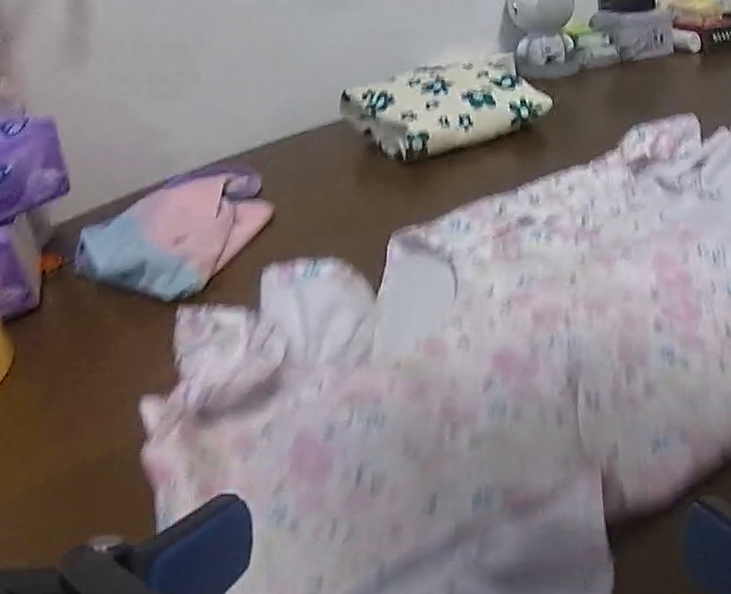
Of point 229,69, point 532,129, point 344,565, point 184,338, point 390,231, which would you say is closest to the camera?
point 344,565

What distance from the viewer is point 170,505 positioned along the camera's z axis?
28.0 cm

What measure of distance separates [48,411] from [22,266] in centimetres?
16.6

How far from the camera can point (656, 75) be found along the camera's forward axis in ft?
2.517

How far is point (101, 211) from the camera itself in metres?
0.709

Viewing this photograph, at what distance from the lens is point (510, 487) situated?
0.875 ft

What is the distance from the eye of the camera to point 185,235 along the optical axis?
50.2 cm

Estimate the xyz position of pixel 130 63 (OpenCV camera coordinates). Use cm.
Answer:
(-26.5, -25.7, 70.0)

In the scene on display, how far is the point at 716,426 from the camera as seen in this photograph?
10.28 inches

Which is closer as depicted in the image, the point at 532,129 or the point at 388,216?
the point at 388,216

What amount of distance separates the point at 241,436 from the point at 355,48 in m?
0.592

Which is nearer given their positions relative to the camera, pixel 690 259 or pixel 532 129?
pixel 690 259

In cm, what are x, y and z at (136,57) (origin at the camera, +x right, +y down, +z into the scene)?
(-25.9, -26.3, 70.0)

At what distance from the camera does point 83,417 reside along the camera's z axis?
37.9 cm

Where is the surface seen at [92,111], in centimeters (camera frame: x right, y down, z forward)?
(-30.7, -20.6, 70.4)

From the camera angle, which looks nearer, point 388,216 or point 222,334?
point 222,334

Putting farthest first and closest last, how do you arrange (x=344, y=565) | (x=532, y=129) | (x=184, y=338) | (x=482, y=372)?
(x=532, y=129) > (x=184, y=338) > (x=482, y=372) > (x=344, y=565)

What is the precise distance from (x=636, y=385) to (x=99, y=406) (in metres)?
0.299

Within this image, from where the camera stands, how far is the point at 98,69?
68.9 centimetres

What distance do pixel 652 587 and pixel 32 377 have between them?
40.1cm

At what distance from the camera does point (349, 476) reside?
0.286 meters

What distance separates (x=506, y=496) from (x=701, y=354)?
0.409 ft

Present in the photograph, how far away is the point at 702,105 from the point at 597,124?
13.3 cm
